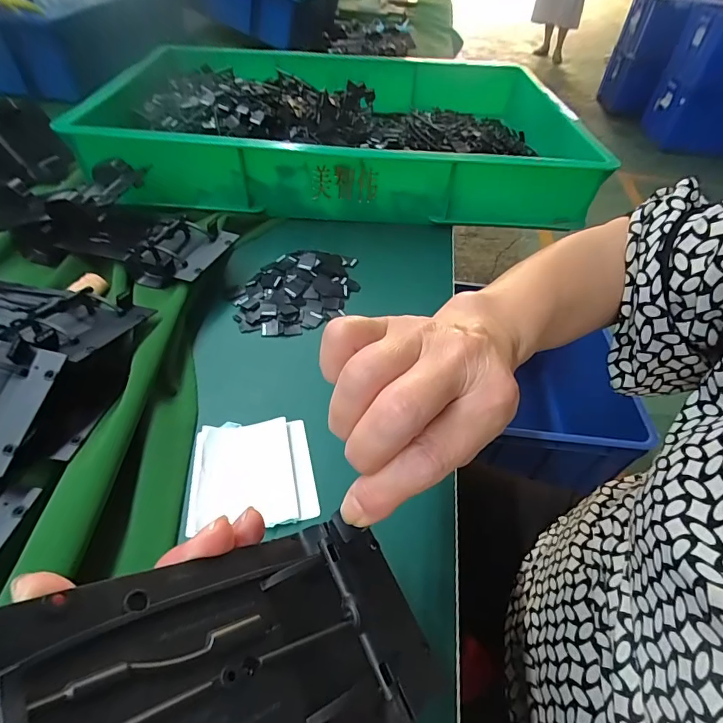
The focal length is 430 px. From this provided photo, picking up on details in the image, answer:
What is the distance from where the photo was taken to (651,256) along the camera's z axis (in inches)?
11.27

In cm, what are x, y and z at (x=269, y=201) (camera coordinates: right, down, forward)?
(-9.8, -16.9, 46.1)

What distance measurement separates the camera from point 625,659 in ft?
0.83

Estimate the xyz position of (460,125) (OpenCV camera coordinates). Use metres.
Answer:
(0.133, -0.319, 0.584)

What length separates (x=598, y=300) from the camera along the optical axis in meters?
0.29

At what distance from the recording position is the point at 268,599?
14.3 cm

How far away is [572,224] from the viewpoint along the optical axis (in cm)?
49.0

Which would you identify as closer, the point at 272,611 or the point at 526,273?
the point at 272,611

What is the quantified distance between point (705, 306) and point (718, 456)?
9.4 centimetres

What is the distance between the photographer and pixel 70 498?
0.23 metres

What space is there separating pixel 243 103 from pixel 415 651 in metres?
0.56

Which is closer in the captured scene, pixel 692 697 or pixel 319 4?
pixel 692 697

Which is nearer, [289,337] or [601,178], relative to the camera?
[289,337]

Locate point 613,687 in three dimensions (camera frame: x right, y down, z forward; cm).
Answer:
(14.8, 19.1, 25.3)

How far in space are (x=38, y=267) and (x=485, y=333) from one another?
0.40 meters

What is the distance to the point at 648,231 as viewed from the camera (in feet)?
0.97

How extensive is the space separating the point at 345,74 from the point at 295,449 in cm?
67.0

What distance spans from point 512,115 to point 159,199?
0.55 metres

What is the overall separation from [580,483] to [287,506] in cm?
86.6

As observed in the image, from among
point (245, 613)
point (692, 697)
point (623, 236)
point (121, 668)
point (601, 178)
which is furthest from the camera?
point (601, 178)

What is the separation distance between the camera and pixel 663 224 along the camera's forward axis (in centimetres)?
28.7

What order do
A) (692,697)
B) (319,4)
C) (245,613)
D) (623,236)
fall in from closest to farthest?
(245,613), (692,697), (623,236), (319,4)

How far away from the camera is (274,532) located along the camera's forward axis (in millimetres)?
245
